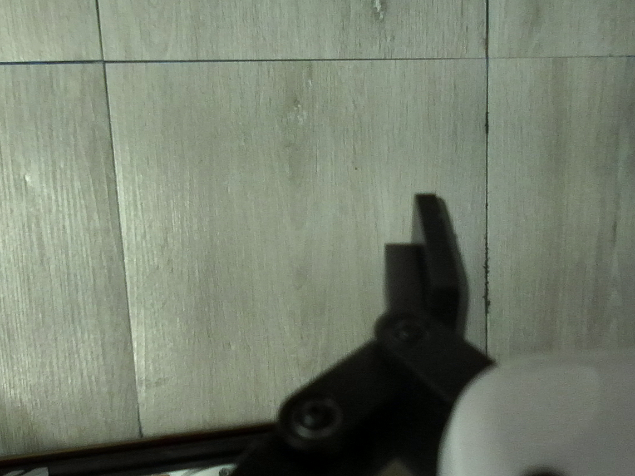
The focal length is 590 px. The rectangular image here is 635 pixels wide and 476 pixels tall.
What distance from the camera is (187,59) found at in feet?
1.536

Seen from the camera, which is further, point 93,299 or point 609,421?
point 93,299

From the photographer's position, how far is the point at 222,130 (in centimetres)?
48.2

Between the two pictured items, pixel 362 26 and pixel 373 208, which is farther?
pixel 373 208

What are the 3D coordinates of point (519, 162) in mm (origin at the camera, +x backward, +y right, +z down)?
(-516, 179, -67)

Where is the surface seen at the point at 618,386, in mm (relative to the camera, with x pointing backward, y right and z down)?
(-75, 39, 19)

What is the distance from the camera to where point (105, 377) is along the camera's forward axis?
51.1 centimetres

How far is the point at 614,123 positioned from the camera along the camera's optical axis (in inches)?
20.42

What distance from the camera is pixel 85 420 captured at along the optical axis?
0.516 meters

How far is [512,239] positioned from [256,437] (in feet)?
0.942

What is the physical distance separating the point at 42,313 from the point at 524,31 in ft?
1.497

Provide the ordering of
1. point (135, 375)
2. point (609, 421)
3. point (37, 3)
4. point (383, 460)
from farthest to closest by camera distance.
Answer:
point (135, 375) → point (37, 3) → point (383, 460) → point (609, 421)

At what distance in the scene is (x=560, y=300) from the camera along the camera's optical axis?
0.547 metres

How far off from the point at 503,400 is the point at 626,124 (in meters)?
0.528

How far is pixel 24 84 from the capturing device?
0.459m

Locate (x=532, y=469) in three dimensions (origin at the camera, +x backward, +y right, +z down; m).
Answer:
(-0.069, 0.025, 0.027)

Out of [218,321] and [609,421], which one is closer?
[609,421]

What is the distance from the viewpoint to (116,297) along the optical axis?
499mm

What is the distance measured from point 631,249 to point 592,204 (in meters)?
0.062

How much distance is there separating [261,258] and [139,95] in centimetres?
16.0

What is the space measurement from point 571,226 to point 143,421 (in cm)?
41.2

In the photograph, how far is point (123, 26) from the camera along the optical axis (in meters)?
0.459

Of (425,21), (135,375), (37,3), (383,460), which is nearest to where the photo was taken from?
(383,460)
